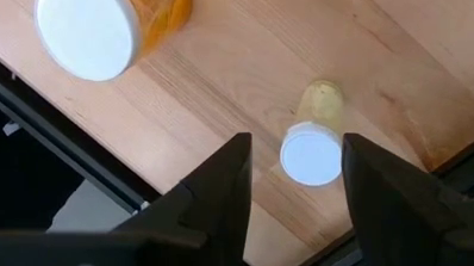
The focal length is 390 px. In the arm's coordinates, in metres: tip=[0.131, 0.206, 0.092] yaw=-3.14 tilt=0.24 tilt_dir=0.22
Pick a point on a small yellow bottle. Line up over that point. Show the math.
Small yellow bottle: at (311, 153)
Going straight down, the gripper lands at: (332, 42)
Offset right in the image ~ -0.001 m
Offset up in the image ~ -0.027 m
Image right, in the arm's axes = (cos(yaw), sin(yaw)) = (cos(-3.14), sin(-3.14)) = (-1.000, -0.002)
Image up, in the arm's axes = (-sin(yaw), cos(yaw)) = (0.002, -1.000)
Move = offset right * image right + offset up * image up = -0.001 * (-1.000, -0.002) + (-0.027) * (0.002, -1.000) = (0.001, 0.027) m
Goal = tip + move = (0.131, 0.206) + (0.001, 0.027) = (0.132, 0.233) m
Length of the move = sqrt(0.001**2 + 0.027**2) = 0.027 m
Lined up before moving (within 0.02 m)? 0.027 >= 0.02, so no
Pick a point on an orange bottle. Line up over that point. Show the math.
Orange bottle: at (106, 17)
Going straight down, the gripper lands at: (332, 42)
Offset right in the image ~ -0.080 m
Offset up in the image ~ 0.025 m
Image right, in the arm's axes = (cos(yaw), sin(yaw)) = (cos(-3.14), sin(-3.14)) = (-1.000, -0.002)
Image up, in the arm's axes = (-sin(yaw), cos(yaw)) = (0.002, -1.000)
Move = offset right * image right + offset up * image up = -0.080 * (-1.000, -0.002) + 0.025 * (0.002, -1.000) = (0.080, -0.025) m
Goal = tip + move = (0.131, 0.206) + (0.080, -0.025) = (0.211, 0.181) m
Length of the move = sqrt(0.080**2 + (-0.025)**2) = 0.084 m
Lined up before moving (within 0.02 m)? 0.084 >= 0.02, so no
